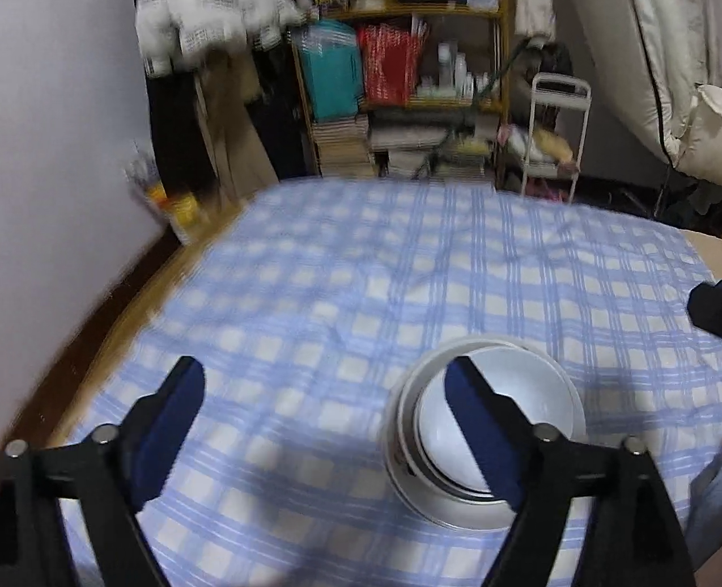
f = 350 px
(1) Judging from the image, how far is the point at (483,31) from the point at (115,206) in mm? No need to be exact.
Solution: approx. 1469 millimeters
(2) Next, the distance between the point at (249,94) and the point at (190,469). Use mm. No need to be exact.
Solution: approx. 1103 millimeters
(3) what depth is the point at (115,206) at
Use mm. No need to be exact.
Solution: approx. 972 millimeters
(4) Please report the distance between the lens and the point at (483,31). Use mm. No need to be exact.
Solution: approx. 951 millimeters
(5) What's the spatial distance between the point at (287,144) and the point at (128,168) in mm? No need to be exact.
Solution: approx. 576 millimeters
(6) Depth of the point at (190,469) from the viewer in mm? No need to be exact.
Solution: approx. 273 millimeters
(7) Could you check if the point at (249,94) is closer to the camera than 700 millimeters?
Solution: no
